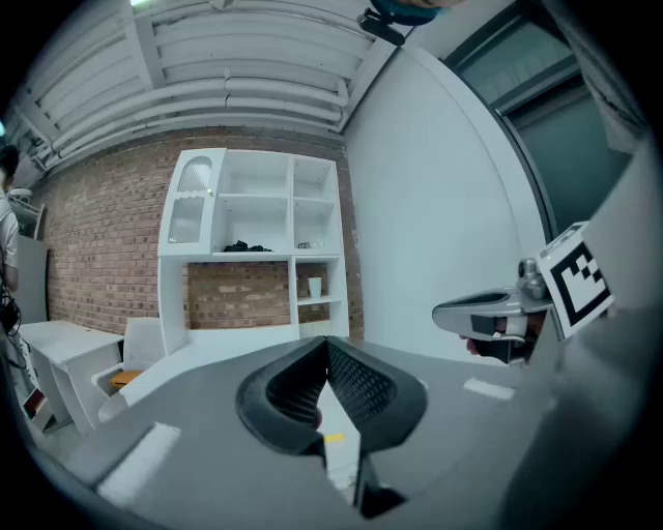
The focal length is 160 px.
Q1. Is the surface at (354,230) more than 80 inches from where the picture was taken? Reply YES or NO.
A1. NO

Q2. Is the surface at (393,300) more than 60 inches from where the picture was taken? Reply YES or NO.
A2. NO

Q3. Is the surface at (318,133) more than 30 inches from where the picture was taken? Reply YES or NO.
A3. YES

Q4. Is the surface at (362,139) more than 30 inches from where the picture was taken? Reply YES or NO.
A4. YES

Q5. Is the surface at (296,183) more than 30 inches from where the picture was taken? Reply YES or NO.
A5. YES

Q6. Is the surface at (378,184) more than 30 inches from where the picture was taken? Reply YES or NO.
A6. YES

